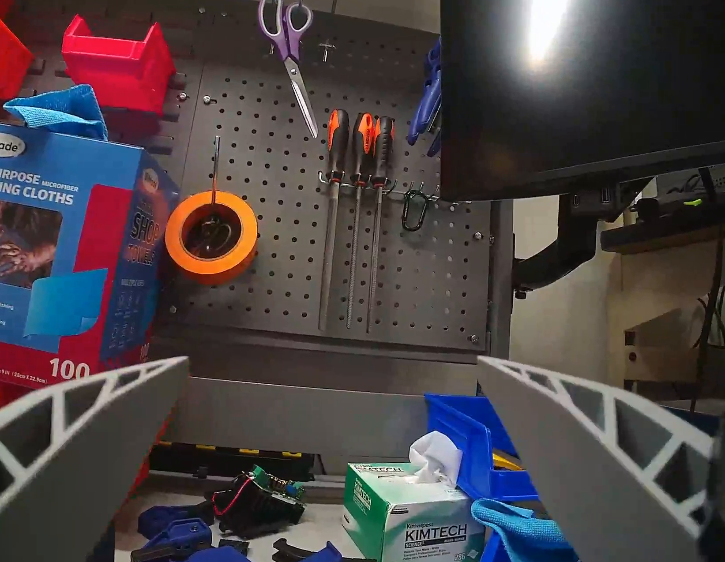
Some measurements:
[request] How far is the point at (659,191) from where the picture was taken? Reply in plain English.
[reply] The point at (659,191) lies at roughly 67.1cm from the camera.
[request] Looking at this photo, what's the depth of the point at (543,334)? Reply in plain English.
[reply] The point at (543,334) is at a depth of 77.5cm.
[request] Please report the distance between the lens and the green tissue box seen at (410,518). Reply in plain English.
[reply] The distance between the lens and the green tissue box seen at (410,518) is 41.9cm.
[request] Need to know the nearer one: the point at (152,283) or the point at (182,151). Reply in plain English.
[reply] For the point at (152,283) versus the point at (182,151), closer to the camera is the point at (152,283).
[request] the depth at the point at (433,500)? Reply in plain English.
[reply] By my estimate, the point at (433,500) is 43.1cm from the camera.
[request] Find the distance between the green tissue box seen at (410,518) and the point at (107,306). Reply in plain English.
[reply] The straight-line distance between the green tissue box seen at (410,518) and the point at (107,306) is 35.1cm.
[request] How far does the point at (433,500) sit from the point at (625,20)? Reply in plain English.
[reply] The direct distance between the point at (625,20) and the point at (433,500) works out to 47.5cm.
